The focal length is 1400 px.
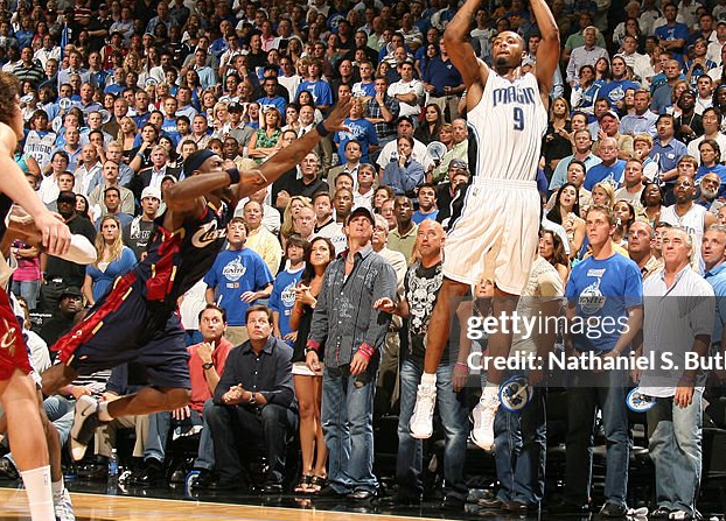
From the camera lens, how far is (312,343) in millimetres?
10078

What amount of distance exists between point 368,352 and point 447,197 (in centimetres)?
311

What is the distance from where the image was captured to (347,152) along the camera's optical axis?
45.0ft

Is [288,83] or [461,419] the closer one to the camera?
[461,419]

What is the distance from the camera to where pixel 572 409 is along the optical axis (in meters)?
9.32

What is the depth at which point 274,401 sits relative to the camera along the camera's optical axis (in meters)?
10.3

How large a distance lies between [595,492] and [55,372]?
4.45 metres

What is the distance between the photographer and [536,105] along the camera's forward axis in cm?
794

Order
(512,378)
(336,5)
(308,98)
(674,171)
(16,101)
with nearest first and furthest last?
(16,101) → (512,378) → (674,171) → (308,98) → (336,5)

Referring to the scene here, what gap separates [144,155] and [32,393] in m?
9.03

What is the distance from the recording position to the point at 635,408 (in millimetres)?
9021

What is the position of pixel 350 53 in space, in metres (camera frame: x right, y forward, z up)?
(-0.15, 16.78, 2.51)

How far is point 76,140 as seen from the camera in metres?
16.0

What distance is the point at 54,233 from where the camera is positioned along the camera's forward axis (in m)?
5.41

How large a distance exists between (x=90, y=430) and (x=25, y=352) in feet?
6.95

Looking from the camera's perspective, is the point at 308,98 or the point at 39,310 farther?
the point at 308,98

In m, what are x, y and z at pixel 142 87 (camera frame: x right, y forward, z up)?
(-2.80, 17.66, 2.20)

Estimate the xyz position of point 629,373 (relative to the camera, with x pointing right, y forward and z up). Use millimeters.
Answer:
(1728, 9144, -732)

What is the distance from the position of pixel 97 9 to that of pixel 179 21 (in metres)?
2.07

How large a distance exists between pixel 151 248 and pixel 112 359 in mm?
613

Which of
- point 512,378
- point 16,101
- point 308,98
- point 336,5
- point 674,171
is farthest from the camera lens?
point 336,5

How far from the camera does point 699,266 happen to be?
10255 mm

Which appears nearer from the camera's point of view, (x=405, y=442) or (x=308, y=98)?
(x=405, y=442)
